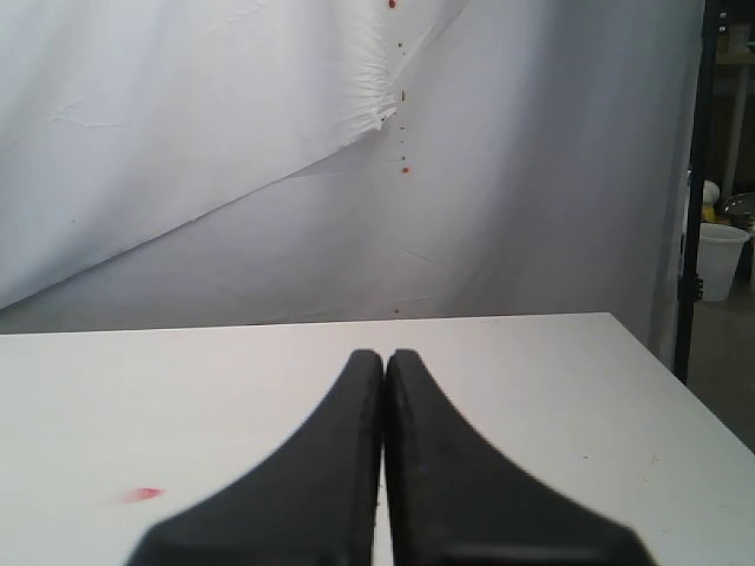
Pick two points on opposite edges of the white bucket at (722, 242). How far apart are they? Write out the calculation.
Physical span ≈ 31.3 cm
Opposite edges: (717, 299), (725, 226)
Apparent span = √((725 - 717)² + (299 - 226)²) = 73 px
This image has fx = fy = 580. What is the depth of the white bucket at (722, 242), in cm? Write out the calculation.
Depth = focal length × physical span / apparent span = 580 × 31.3 / 73 = 248.7 cm
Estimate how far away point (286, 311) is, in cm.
100.4
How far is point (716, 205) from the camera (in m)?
3.084
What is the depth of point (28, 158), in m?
0.893
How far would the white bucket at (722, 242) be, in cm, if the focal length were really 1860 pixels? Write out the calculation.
Depth = focal length × physical span / apparent span = 1860 × 31.3 / 73 = 797.5 cm
